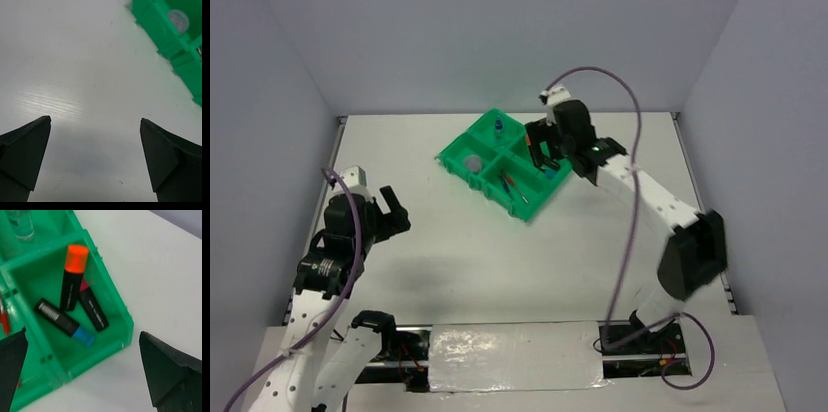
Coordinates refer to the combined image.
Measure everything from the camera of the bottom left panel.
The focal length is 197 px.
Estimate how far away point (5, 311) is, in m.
0.291
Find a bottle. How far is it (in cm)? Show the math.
Pixel: (18, 213)
Edges: (8, 218), (30, 214)
Size in the image = sqrt((30 - 8)**2 + (218 - 214)**2) = 22 px
True size ~ 2.8 cm
Depth = focal length * true size / size in the image = 197 * 2.8 / 22 = 25.1 cm
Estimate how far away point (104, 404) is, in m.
0.326
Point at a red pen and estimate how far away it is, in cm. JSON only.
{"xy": [2, 314], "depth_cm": 28.8}
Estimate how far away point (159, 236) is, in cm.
36.7
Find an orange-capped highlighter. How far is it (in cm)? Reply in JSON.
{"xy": [71, 278], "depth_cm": 27.1}
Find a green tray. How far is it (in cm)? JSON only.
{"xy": [125, 324], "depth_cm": 26.4}
